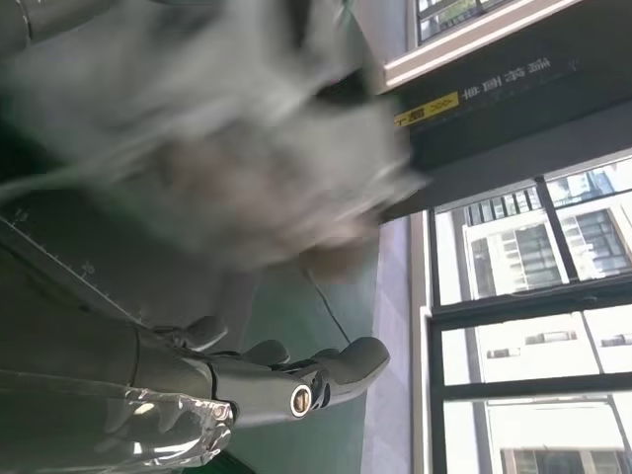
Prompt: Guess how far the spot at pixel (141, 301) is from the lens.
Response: 25.3 cm

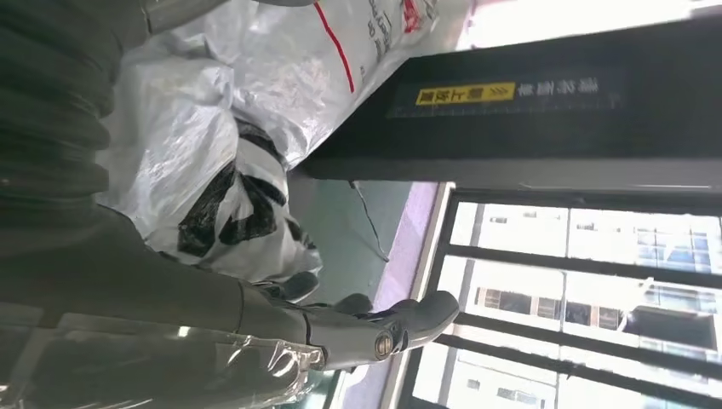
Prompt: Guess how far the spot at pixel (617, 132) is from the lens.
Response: 24.0 cm

